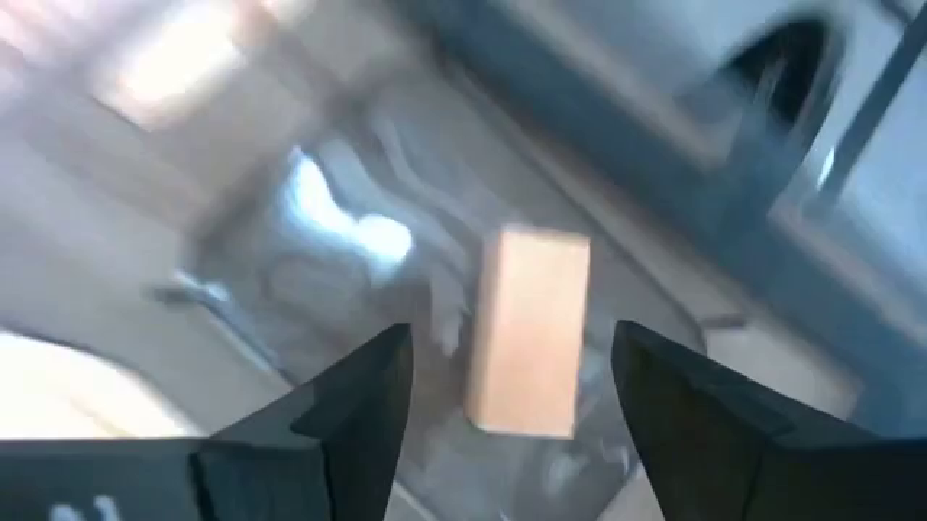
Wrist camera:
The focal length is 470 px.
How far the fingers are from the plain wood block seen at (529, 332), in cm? 3.1
